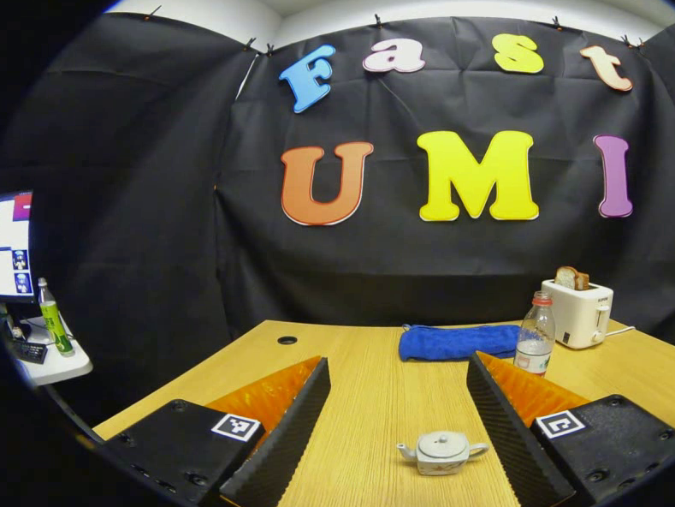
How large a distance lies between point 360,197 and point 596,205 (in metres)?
0.72

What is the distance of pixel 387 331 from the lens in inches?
28.29

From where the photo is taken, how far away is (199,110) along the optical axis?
2.535 feet

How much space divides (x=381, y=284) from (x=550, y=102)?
0.87m

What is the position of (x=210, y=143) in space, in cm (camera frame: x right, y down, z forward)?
(-48.1, -42.8, 83.6)

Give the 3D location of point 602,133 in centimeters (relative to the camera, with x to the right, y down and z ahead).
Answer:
(81.6, -45.4, 47.8)

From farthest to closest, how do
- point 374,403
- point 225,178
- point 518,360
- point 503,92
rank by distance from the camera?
1. point 225,178
2. point 503,92
3. point 374,403
4. point 518,360

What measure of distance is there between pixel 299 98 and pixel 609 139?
3.624 feet

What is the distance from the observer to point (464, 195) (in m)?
0.67

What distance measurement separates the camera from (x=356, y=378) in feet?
1.59

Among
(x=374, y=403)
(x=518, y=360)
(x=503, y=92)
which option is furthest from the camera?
(x=503, y=92)

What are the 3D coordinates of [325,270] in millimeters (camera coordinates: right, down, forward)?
(-36, 54, 789)

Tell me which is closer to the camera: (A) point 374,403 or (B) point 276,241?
(A) point 374,403

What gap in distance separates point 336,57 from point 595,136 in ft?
3.31

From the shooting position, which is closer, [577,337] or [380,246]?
[577,337]

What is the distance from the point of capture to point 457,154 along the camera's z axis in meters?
0.67

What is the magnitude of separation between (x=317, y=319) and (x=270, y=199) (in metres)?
0.45

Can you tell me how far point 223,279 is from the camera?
0.88m

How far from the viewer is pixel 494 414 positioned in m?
0.08

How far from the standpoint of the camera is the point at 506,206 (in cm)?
62.7

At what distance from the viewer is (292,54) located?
91.1cm

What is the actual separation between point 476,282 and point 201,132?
1.04m

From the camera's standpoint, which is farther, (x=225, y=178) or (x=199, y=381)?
(x=225, y=178)
